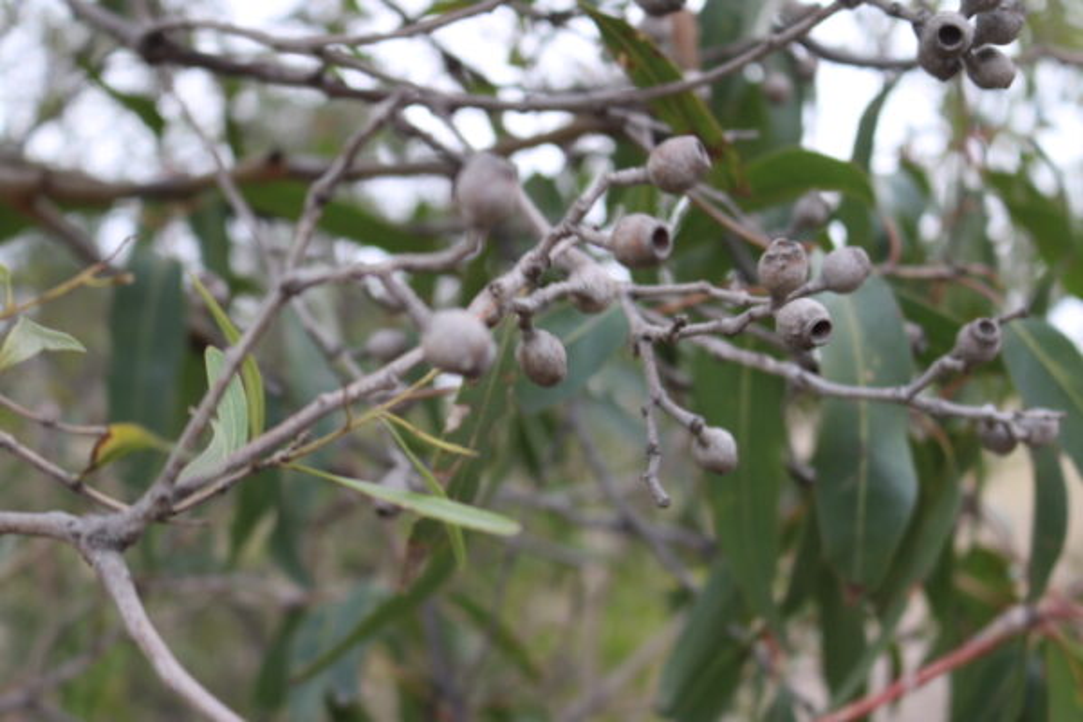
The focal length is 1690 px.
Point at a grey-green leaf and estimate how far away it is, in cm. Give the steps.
Position in the image: (865, 437)
Endpoints: (861, 585), (872, 278)
Size in pixels = sqrt((872 - 861)^2 + (585 - 278)^2) = 307 px
Physical size ≈ 8.1 cm
Depth = focal length * physical size / size in pixels = 1690 * 8.1 / 307 = 44.6 cm
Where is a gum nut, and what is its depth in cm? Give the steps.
Position in the image: (457, 343)
Endpoints: (426, 325), (491, 361)
Size in pixels = sqrt((491 - 426)^2 + (361 - 325)^2) = 74 px
Physical size ≈ 1.2 cm
Depth = focal length * physical size / size in pixels = 1690 * 1.2 / 74 = 27.4 cm
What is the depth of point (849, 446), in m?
0.450
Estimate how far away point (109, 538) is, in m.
0.304
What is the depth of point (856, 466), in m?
0.448
